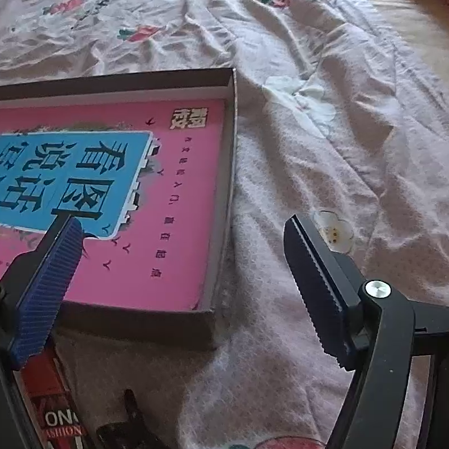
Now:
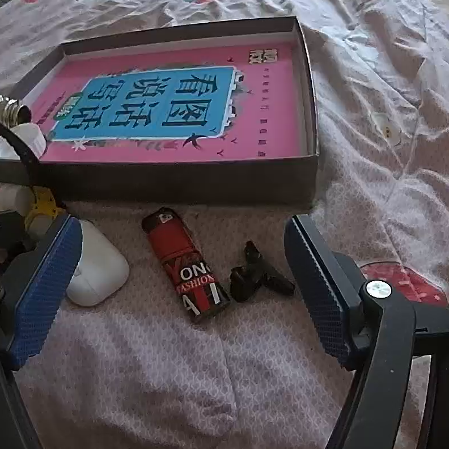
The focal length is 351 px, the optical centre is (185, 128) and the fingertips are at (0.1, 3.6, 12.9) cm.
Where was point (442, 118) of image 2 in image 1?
[410, 220]
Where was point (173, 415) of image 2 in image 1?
out of view
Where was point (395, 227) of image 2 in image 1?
[321, 390]
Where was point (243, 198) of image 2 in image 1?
[127, 335]
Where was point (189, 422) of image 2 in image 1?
out of view
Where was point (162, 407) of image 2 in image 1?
out of view
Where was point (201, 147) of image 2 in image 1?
[87, 253]
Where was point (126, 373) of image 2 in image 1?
out of view
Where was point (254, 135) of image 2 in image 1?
[153, 242]
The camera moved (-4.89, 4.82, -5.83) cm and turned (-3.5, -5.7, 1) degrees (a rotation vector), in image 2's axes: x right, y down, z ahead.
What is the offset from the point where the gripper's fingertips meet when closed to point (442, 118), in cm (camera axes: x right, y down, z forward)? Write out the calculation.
Match in image 1: (410, 220)
Lens distortion: too large to triangulate
Depth by eye ≈ 21.6 cm
Right of the camera ≈ 19.7 cm
Down from the camera ≈ -0.7 cm
From the fingertips = (right, down, depth) - fingertips = (19.7, -0.7, 21.6) - (0.1, 3.6, 12.9) = (19.6, -4.3, 8.7) cm
Is that point where the fingertips would close? no
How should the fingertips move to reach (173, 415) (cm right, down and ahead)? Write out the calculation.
Match in image 1: out of view, so can't triangulate
Depth by eye ≈ 12.1 cm
Right of the camera ≈ -0.6 cm
Down from the camera ≈ 13.2 cm
From the fingertips = (right, down, depth) - fingertips = (-0.6, 13.2, 12.1) - (0.1, 3.6, 12.9) = (-0.7, 9.6, -0.8) cm
Is that point where the fingertips would close? no
